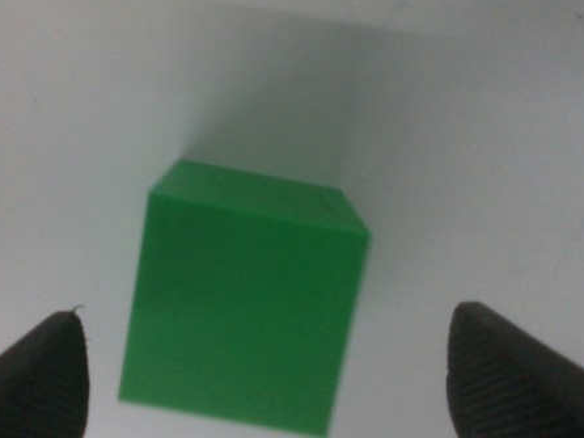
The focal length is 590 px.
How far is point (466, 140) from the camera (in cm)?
16.9
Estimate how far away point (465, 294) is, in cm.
17.9
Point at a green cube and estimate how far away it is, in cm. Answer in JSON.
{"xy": [244, 310], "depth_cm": 13.0}
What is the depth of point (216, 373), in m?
0.13
